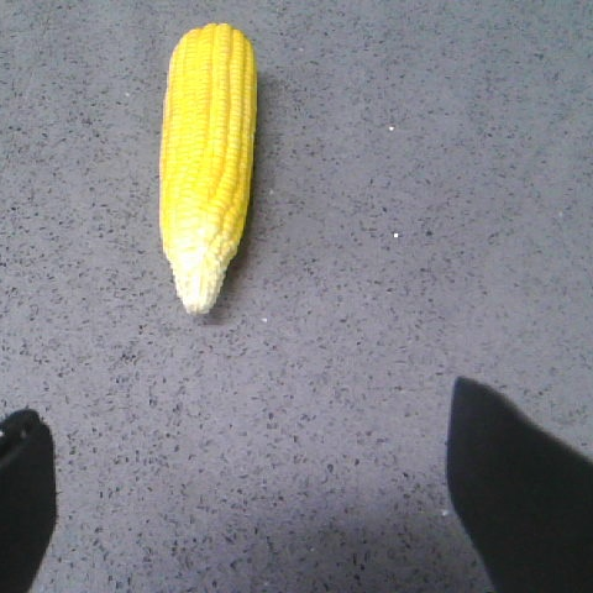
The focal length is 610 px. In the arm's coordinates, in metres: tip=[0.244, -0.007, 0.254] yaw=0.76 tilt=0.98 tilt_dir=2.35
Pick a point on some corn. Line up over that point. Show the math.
Corn: at (213, 79)
Where the gripper would land: (270, 584)
Offset right in the picture ~ -0.022 m
Offset up in the picture ~ 0.236 m
Picture right, in the arm's axes = (cos(yaw), sin(yaw)) = (cos(0.76), sin(0.76)) = (0.725, 0.689)
Picture up, in the arm's axes = (-sin(yaw), cos(yaw)) = (-0.689, 0.725)
Move = offset right * picture right + offset up * picture up = -0.022 * (0.725, 0.689) + 0.236 * (-0.689, 0.725) = (-0.179, 0.156) m
Target = tip + move = (0.244, -0.007) + (-0.179, 0.156) = (0.065, 0.149) m
Length of the move = sqrt((-0.179)**2 + 0.156**2) = 0.237 m
Already lined up (within 0.02 m)? 0.237 >= 0.02, so no
